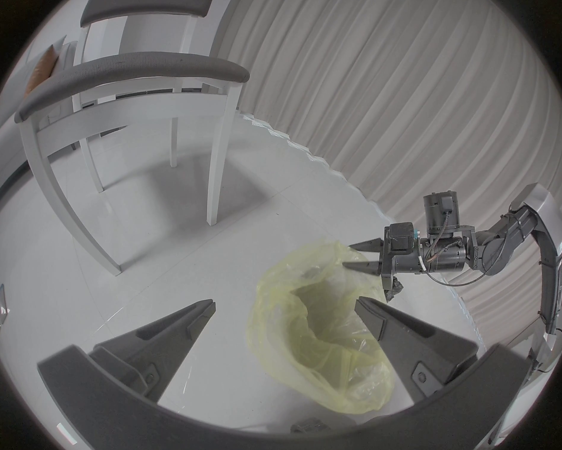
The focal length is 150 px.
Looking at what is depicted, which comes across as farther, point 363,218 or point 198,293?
point 363,218

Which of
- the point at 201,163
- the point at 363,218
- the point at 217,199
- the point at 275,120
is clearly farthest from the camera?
the point at 275,120

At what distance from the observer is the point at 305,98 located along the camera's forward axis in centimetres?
102.0

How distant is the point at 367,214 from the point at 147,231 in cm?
121.6

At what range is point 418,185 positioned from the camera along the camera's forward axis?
865 millimetres

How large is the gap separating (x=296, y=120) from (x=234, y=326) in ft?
4.688

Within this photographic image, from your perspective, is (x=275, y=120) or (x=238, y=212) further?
(x=275, y=120)

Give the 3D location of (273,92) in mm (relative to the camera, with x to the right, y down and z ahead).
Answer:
(-65, -1169, 1095)

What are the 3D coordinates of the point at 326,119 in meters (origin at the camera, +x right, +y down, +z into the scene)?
(0.360, -0.831, 1.046)

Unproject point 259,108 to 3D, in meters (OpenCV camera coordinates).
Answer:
(-0.199, -1.081, 1.215)

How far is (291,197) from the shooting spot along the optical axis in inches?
30.28

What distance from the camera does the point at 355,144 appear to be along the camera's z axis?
40.16 inches

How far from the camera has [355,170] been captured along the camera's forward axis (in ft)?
3.581

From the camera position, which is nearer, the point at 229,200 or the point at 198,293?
the point at 198,293

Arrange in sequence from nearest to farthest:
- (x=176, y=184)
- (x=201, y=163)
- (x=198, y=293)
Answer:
(x=198, y=293), (x=176, y=184), (x=201, y=163)

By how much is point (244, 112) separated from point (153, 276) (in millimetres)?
1618

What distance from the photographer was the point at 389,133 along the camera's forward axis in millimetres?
826

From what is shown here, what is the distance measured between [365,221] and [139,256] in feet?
3.742

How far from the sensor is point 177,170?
1.912 ft

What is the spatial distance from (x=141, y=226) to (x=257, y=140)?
96.7 cm

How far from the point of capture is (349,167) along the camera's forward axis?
113.7 centimetres

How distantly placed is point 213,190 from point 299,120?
44.03 inches

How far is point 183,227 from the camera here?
45.1 cm
